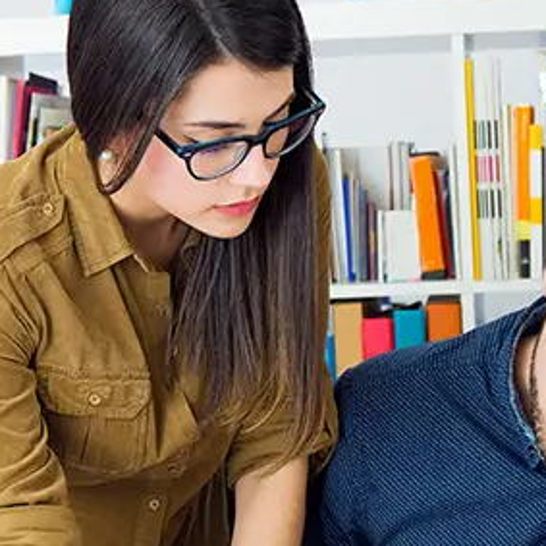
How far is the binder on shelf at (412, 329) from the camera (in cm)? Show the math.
Opposite edges: (409, 305), (409, 347)
True size: about 7.3 cm
Size in the image = 347 - 305 = 42 px
Focal length: about 1540 px
Distance from the camera = focal length * true size / size in the image = 1540 * 7.3 / 42 = 267.7 cm
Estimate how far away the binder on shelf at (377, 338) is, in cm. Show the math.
Opposite edges: (376, 316), (376, 356)
True size: about 7.1 cm
Size in the image = 356 - 316 = 40 px
Distance from the camera = focal length * true size / size in the image = 1540 * 7.1 / 40 = 273.4 cm
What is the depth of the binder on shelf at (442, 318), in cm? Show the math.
Opposite edges: (442, 296), (442, 340)
True size: about 7.7 cm
Size in the image = 340 - 296 = 44 px
Distance from the camera = focal length * true size / size in the image = 1540 * 7.7 / 44 = 269.5 cm
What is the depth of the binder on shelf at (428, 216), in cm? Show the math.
Opposite edges: (422, 154), (435, 279)
True size: about 22.0 cm
Size in the image = sqrt((435 - 422)^2 + (279 - 154)^2) = 126 px
Distance from the camera = focal length * true size / size in the image = 1540 * 22.0 / 126 = 268.9 cm
